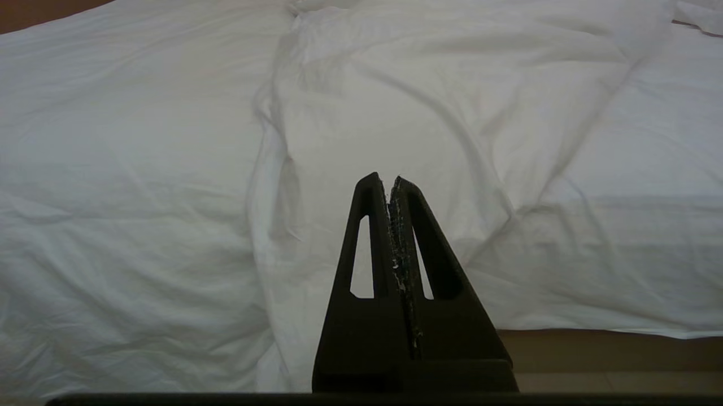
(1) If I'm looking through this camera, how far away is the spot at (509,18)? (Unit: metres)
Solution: In camera coordinates, the spot at (509,18) has a depth of 0.476 m.
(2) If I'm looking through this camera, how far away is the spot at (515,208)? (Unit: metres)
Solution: In camera coordinates, the spot at (515,208) has a depth of 0.388 m.
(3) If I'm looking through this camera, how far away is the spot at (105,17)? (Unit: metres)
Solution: In camera coordinates, the spot at (105,17) has a depth of 0.900 m.
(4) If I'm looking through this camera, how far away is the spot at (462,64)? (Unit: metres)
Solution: In camera coordinates, the spot at (462,64) has a depth of 0.438 m.
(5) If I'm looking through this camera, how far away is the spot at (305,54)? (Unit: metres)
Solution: In camera coordinates, the spot at (305,54) has a depth of 0.503 m.
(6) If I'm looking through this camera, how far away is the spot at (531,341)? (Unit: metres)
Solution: In camera coordinates, the spot at (531,341) has a depth of 0.536 m.
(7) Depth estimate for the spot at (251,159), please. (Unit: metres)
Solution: The camera sees the spot at (251,159) at a depth of 0.427 m.
